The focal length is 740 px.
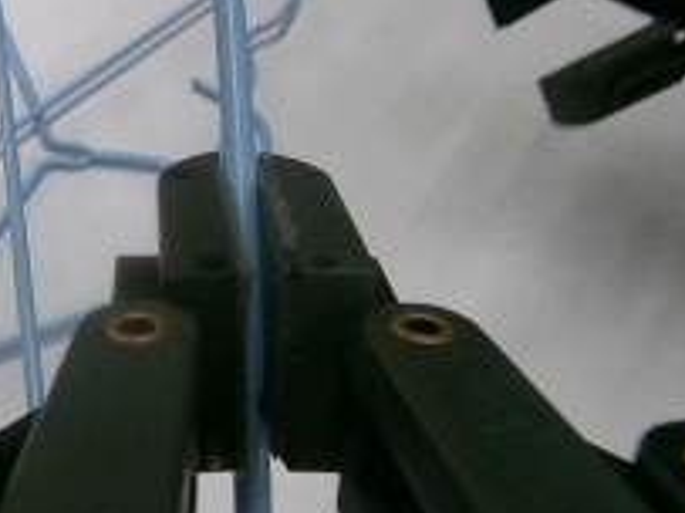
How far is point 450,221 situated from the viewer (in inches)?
13.39

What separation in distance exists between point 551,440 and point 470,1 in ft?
1.329

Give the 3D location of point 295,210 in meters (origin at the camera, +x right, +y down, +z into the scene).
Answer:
(-0.007, -0.006, 0.100)

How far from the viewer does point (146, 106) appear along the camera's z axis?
334mm

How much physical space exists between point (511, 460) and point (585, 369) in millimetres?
264

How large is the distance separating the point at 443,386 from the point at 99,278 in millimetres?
229

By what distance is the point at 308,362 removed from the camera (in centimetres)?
8.8

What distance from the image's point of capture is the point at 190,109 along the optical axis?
1.115 ft

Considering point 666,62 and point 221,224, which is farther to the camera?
point 666,62

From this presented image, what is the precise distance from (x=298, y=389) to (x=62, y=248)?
0.220m

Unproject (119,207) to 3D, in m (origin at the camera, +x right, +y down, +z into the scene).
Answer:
(-0.094, -0.021, 0.298)

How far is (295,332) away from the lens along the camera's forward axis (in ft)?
0.284

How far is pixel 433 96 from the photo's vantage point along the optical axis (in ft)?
1.262

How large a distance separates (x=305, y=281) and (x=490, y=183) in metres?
0.286

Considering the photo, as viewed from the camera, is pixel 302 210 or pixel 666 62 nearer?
pixel 302 210

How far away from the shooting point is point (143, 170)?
31.3cm

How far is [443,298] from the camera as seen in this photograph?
315 mm

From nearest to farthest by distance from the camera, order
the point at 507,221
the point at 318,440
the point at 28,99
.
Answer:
the point at 318,440 < the point at 28,99 < the point at 507,221

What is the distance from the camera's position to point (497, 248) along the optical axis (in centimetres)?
33.8

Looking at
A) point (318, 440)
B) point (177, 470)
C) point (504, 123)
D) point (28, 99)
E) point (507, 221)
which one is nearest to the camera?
point (177, 470)

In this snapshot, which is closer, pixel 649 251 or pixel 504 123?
pixel 649 251

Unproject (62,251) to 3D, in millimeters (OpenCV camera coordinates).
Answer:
(-112, -2, 279)

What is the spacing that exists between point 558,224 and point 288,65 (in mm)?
148
